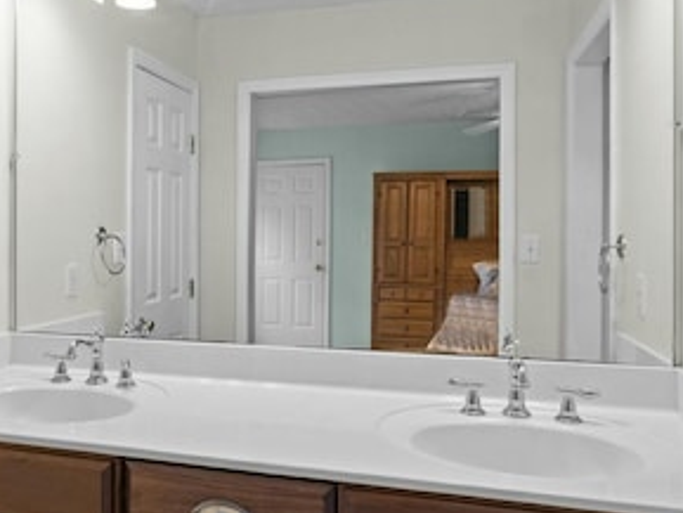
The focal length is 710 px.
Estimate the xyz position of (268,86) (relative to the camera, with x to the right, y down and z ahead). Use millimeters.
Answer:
(-208, -471, 1933)

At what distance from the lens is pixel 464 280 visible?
1.85 m

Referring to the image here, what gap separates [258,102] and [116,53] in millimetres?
455

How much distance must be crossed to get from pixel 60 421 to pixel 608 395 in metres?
1.35

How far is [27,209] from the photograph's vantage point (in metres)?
2.02

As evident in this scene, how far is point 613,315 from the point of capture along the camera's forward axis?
178 centimetres

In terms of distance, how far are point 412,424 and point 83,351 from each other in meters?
0.99

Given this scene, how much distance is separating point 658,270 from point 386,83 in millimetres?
780

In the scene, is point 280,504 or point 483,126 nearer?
point 280,504

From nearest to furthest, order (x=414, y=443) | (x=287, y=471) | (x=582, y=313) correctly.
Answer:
(x=287, y=471), (x=414, y=443), (x=582, y=313)

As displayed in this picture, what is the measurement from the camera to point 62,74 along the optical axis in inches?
79.4

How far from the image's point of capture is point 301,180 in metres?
1.93

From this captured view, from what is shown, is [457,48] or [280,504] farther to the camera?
[457,48]

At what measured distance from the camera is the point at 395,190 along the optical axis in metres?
1.87

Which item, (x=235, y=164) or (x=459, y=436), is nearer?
(x=459, y=436)

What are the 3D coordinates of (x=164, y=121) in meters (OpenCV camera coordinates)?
(-0.51, -0.39, 1.98)

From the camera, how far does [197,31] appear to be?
6.37 ft

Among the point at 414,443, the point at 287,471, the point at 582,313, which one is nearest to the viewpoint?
the point at 287,471

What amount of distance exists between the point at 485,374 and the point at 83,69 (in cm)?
140

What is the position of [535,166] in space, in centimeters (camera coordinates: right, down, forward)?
(47, -23, 183)

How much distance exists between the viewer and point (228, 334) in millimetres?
1974

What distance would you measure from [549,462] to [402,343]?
45 cm

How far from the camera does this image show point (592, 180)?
1.81 m
